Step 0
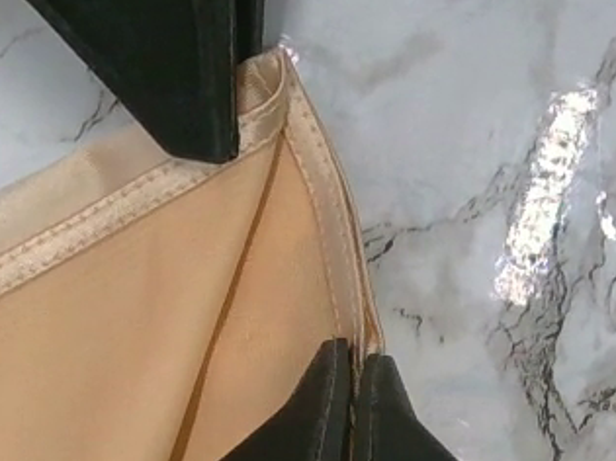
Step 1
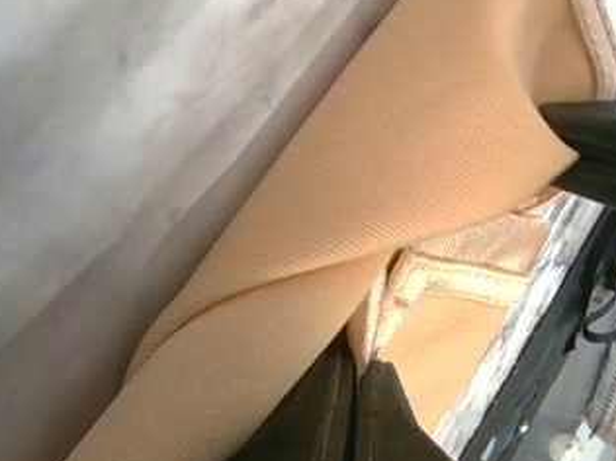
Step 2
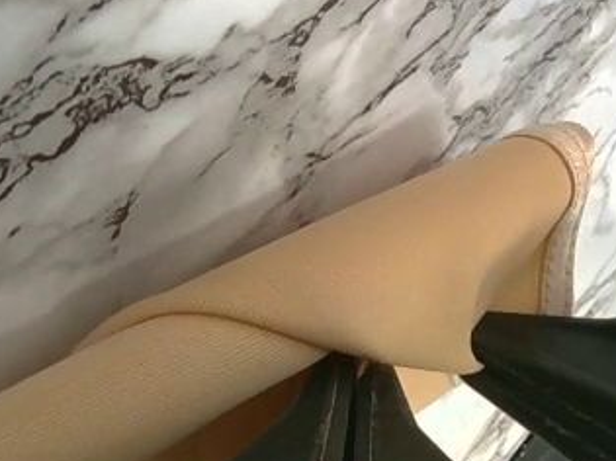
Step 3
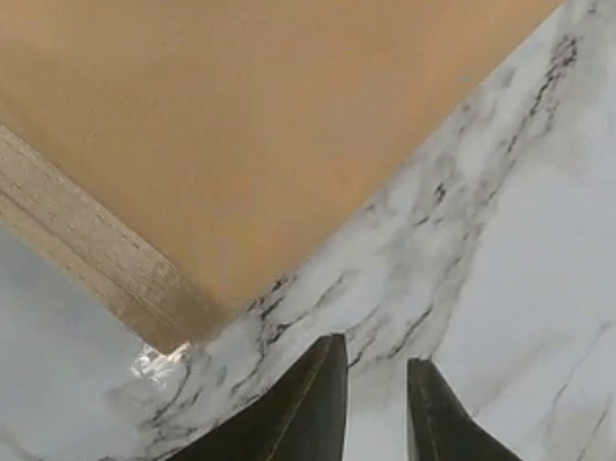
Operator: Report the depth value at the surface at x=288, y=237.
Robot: about 0.149m
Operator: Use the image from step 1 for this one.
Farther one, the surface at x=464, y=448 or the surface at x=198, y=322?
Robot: the surface at x=464, y=448
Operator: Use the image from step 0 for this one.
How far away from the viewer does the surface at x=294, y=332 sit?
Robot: about 0.169m
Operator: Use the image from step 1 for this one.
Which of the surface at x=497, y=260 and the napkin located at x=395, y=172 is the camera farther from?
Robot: the surface at x=497, y=260
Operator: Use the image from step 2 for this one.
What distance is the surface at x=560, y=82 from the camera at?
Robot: about 0.209m
